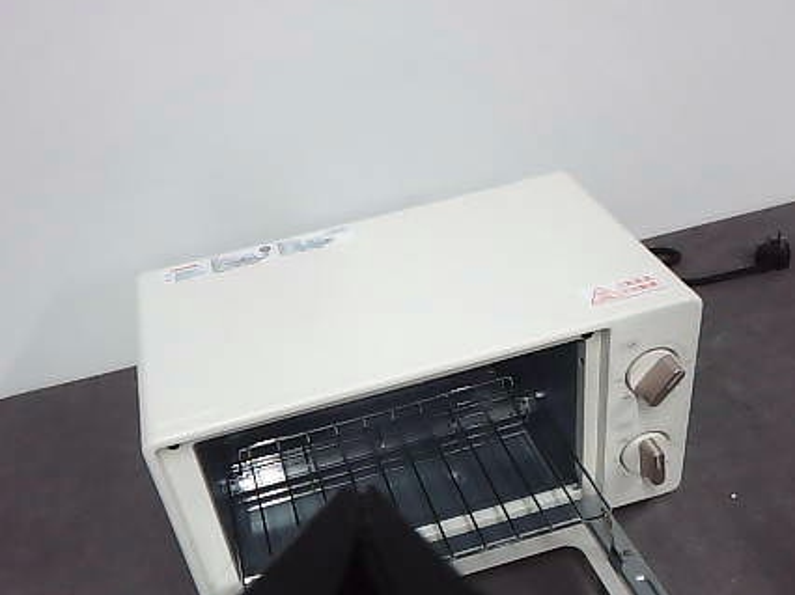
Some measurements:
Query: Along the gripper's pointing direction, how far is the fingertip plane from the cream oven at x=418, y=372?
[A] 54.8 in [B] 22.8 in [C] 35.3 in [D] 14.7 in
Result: [D] 14.7 in
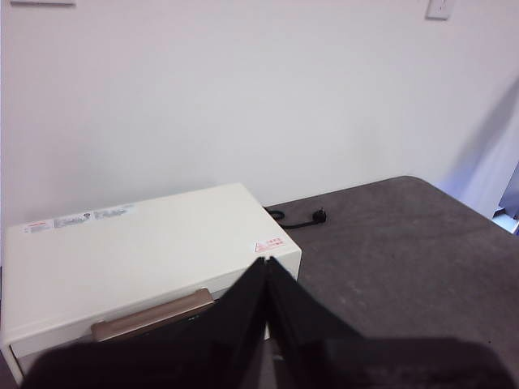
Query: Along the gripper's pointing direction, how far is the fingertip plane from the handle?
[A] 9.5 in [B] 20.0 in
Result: [A] 9.5 in
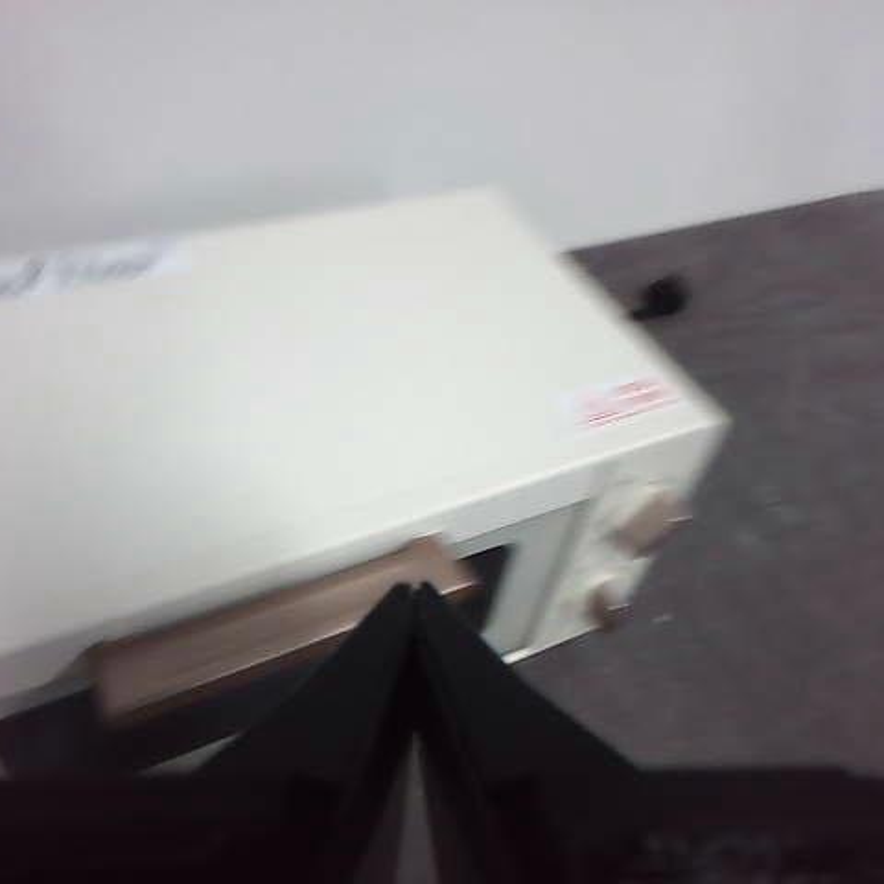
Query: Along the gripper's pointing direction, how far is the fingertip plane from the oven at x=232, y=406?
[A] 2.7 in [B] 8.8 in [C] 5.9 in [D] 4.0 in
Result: [B] 8.8 in
